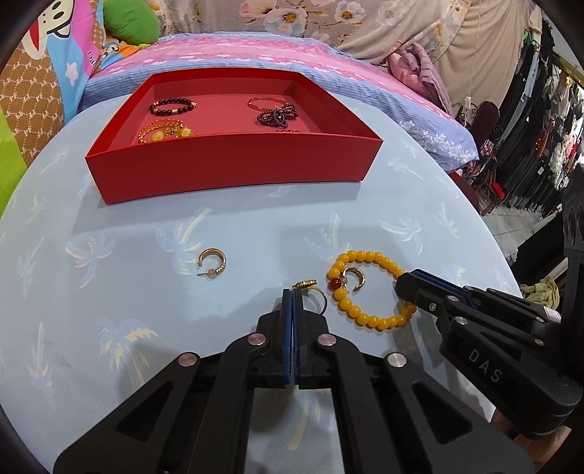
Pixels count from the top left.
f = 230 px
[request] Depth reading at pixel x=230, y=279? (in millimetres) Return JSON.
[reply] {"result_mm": 129}
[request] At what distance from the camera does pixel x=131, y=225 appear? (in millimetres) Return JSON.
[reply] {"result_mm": 133}
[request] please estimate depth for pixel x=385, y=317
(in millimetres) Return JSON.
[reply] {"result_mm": 134}
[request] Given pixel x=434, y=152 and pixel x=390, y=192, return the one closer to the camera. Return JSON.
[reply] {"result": "pixel x=390, y=192"}
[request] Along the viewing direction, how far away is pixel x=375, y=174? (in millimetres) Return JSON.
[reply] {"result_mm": 230}
